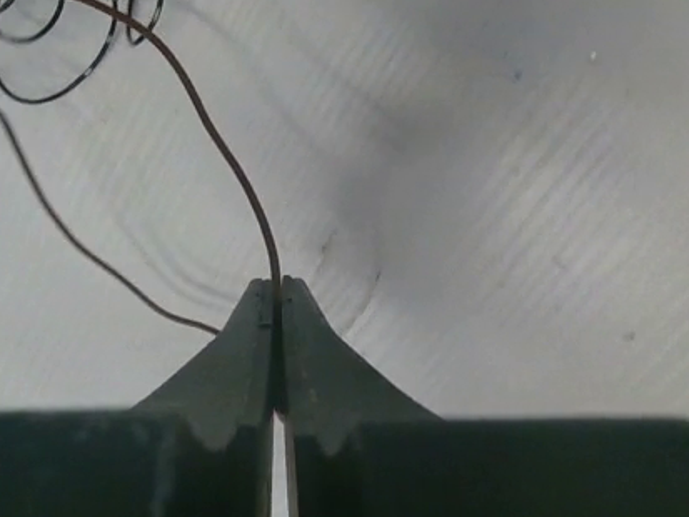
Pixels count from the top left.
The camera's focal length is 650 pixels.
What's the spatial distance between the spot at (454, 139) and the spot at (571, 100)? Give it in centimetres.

3.0

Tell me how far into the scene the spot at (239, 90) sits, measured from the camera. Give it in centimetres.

18.1

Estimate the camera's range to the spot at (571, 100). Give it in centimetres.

17.0

